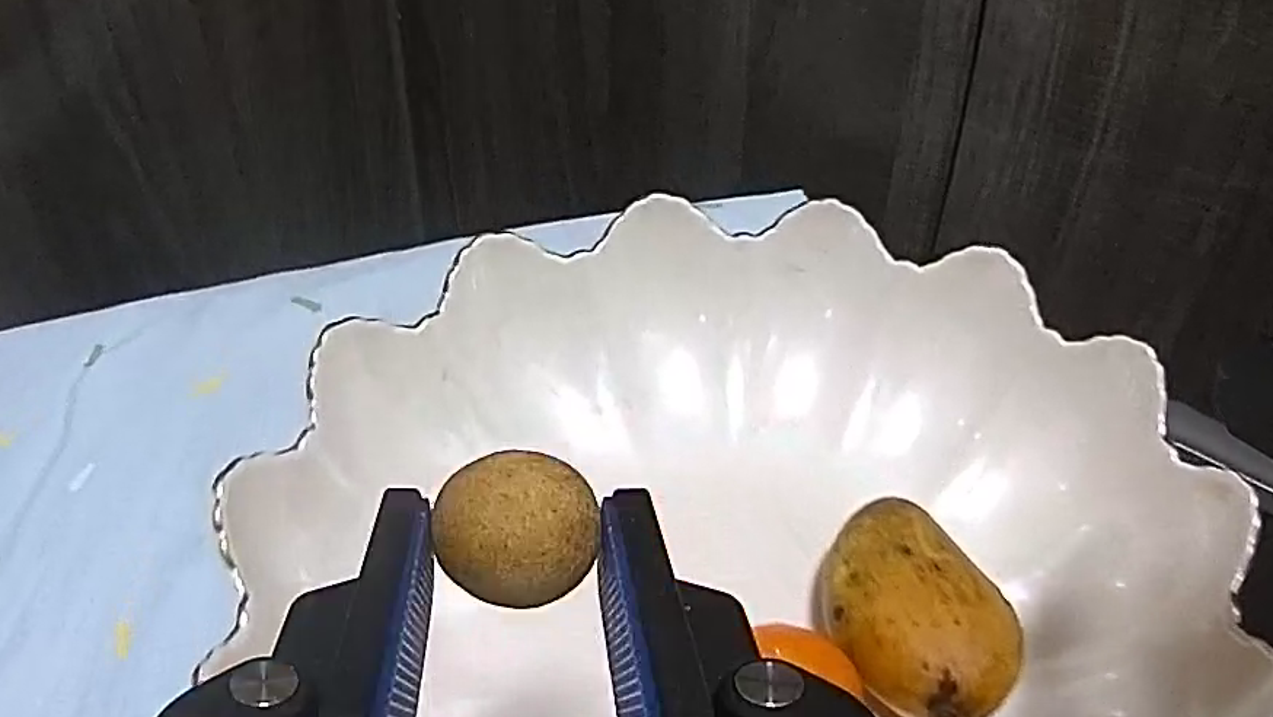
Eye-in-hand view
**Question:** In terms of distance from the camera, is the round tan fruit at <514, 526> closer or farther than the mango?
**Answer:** closer

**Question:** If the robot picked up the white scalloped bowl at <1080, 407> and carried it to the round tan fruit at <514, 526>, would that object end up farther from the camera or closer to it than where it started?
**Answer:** closer

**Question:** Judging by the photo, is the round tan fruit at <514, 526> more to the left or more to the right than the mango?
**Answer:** left

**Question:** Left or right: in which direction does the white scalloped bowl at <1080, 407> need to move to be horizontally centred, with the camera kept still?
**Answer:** left

